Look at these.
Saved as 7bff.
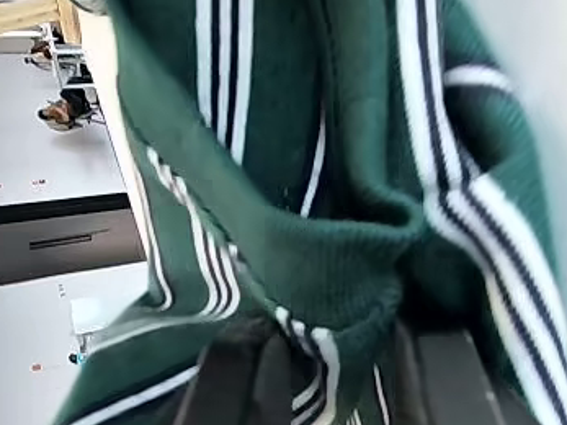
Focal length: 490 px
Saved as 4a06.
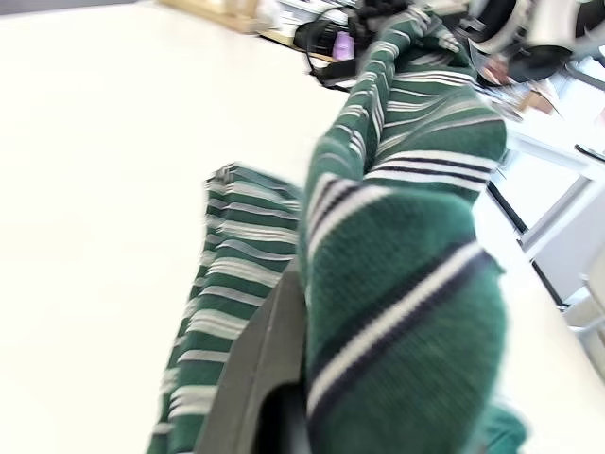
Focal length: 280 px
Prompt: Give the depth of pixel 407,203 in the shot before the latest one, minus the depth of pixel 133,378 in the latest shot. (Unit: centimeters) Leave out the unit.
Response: -5.7

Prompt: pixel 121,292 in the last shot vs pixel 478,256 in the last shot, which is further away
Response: pixel 121,292 in the last shot

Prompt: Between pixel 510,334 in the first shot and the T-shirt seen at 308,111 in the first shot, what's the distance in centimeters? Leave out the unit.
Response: 5.1

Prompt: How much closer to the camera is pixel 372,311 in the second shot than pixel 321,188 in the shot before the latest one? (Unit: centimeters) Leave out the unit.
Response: 3.4

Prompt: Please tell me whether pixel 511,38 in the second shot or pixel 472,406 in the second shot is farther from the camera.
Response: pixel 511,38 in the second shot

